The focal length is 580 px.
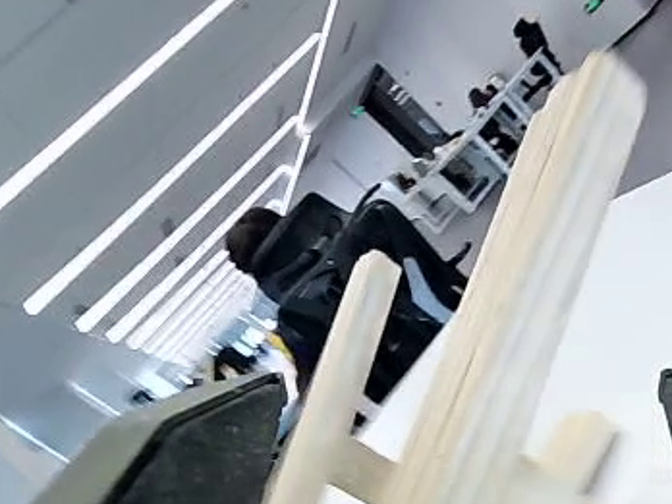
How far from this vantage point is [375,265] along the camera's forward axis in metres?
0.277

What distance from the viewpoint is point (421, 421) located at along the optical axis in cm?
12.1

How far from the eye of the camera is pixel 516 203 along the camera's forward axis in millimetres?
131

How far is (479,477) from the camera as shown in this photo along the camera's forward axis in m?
0.109

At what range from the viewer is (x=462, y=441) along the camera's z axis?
10.9cm

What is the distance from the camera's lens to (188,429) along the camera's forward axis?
0.249 feet

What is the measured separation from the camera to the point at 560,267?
118 mm

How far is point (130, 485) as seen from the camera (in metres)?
0.067

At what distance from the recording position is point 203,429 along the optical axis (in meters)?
0.078
